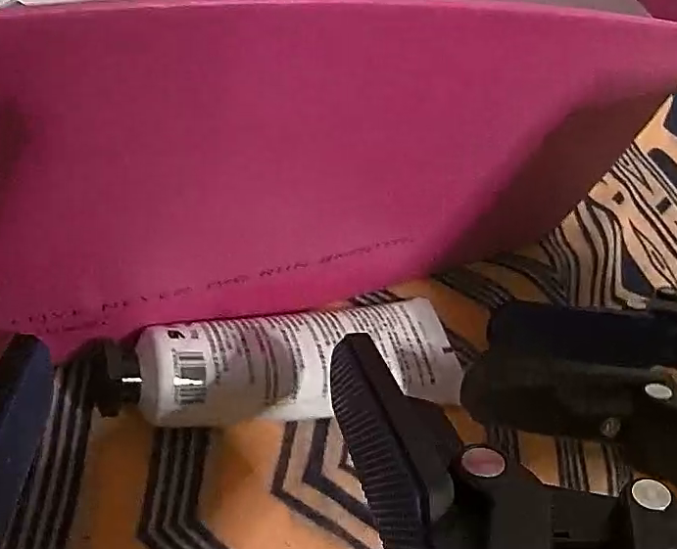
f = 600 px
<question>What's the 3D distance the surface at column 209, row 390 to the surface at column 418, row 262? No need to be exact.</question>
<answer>About 8cm, straight-line.</answer>
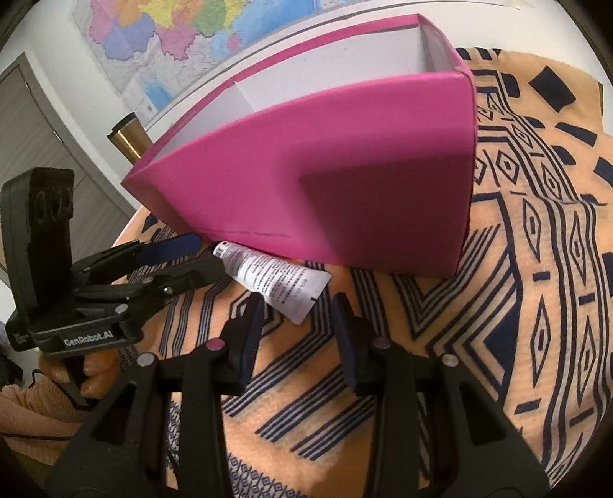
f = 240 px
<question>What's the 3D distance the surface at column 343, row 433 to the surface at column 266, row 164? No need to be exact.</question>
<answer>About 13cm, straight-line.</answer>
